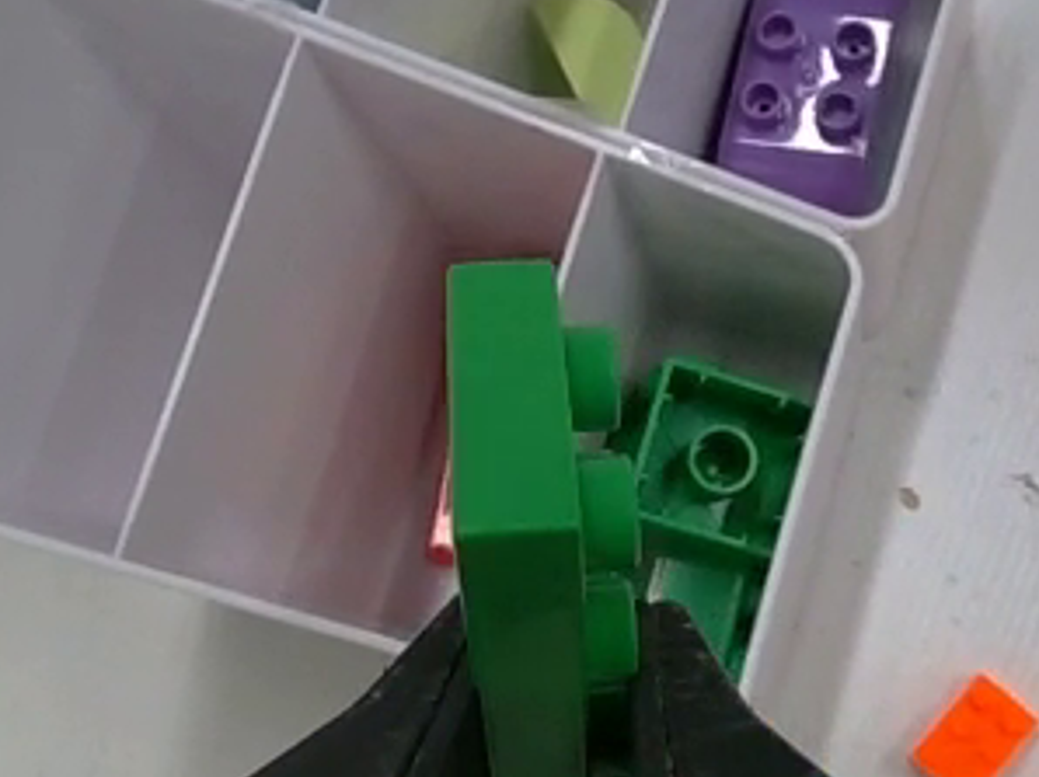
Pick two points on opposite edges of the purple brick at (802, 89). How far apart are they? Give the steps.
Physical span ≈ 3.2 cm
Edges: (732, 78), (884, 103)
Span in pixels = √((884 - 732)² + (103 - 78)²) = 154 px
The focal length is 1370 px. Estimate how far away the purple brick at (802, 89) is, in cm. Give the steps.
Depth = focal length × physical span / span in pixels = 1370 × 3.2 / 154 = 28.5 cm
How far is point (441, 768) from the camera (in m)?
0.095
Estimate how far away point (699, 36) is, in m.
0.270
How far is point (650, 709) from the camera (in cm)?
10.8
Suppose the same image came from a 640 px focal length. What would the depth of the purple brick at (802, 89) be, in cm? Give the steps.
Depth = focal length × physical span / span in pixels = 640 × 3.2 / 154 = 13.3 cm
